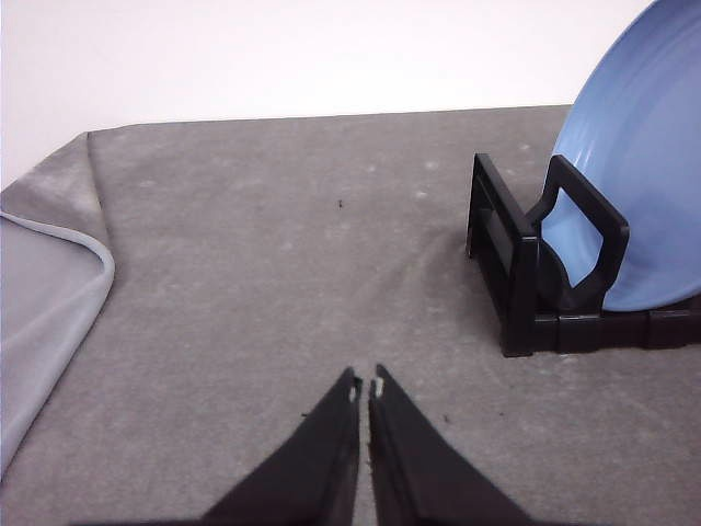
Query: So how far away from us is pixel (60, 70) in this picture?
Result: about 680 mm
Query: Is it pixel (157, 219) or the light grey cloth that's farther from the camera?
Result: pixel (157, 219)
